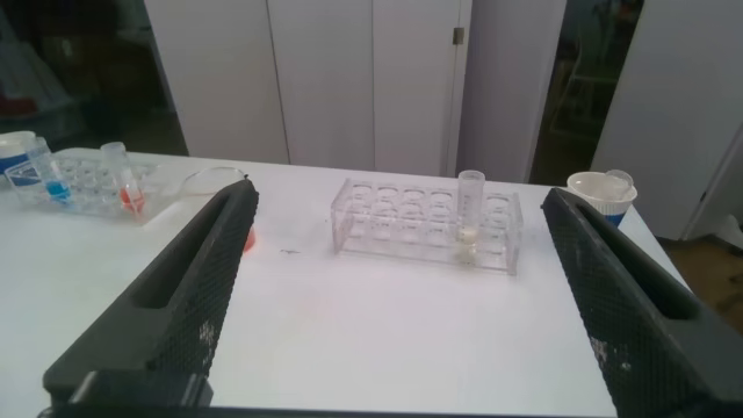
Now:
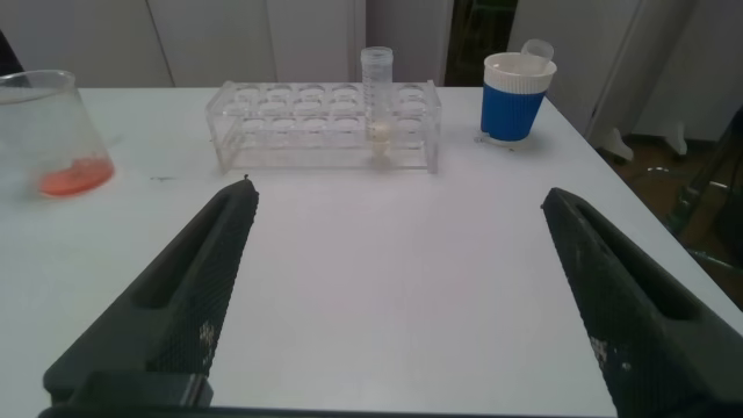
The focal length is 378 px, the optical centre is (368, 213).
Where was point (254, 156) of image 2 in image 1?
[361, 242]
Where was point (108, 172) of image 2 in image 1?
[251, 241]
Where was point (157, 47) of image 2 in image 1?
[279, 112]
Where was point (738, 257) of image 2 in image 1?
out of view
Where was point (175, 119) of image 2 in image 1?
[300, 197]
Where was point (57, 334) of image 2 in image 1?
[219, 373]
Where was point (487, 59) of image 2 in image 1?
[570, 178]
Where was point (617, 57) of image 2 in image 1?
[732, 143]
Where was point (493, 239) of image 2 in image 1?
[561, 350]
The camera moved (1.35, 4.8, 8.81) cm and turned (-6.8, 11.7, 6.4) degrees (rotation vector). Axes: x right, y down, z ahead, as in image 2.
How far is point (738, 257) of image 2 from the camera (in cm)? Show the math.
In image 1: out of view, so can't triangulate
Depth: about 119.9 cm
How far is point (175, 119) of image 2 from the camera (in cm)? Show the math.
In image 1: (300, 197)
Lens distortion: small
Without the rotation = (300, 197) rotated by (6.8, -11.7, -6.4) degrees = (211, 162)
Shift in y = 162 - 119 = 43 px
Pixels from centre = 162 - 213 = -51 px
Depth = (focal length * move down - pixels from centre * move ahead) / shift = (378 * 4.8 - (-51) * 8.81) / 43 = (1814.4 - (-449.31)) / 43 = 2263.71 / 43 = 52.6 cm
